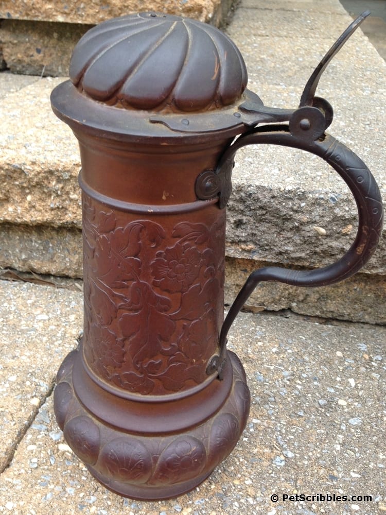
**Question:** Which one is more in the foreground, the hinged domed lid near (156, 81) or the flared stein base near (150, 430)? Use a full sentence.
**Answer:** From the camera's viewpoint, the closer of the hinged domed lid near (156, 81) and the flared stein base near (150, 430) is the hinged domed lid.

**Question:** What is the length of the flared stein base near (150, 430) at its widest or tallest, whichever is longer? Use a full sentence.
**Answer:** The true length of the flared stein base near (150, 430), not its pixel size, is 140mm.

